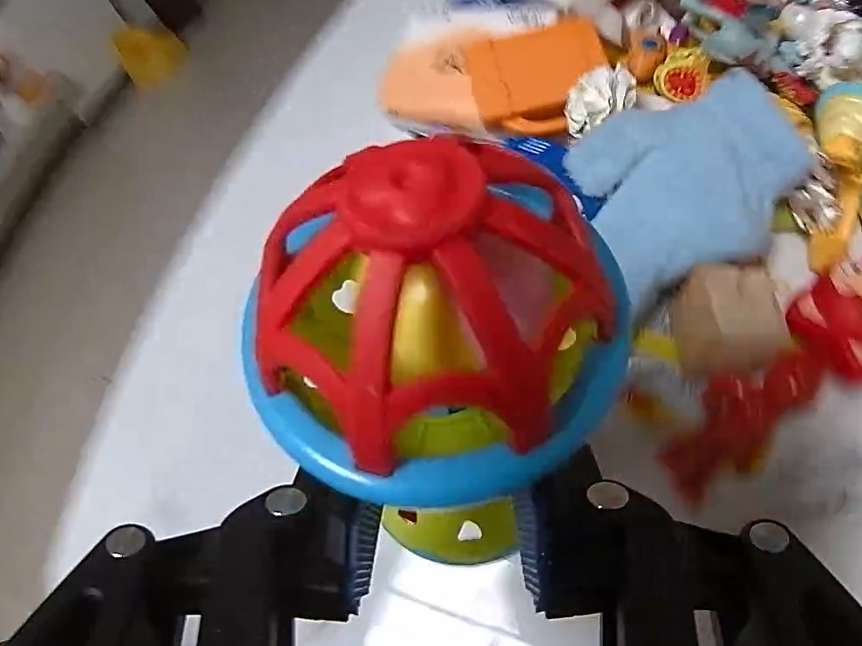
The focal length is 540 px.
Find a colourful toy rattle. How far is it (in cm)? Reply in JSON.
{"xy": [436, 330], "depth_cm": 6.7}
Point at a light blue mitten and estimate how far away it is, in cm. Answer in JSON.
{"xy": [693, 180], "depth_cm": 20.8}
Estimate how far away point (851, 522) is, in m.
0.17
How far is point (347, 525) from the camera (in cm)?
7.7
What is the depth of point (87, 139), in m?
2.14
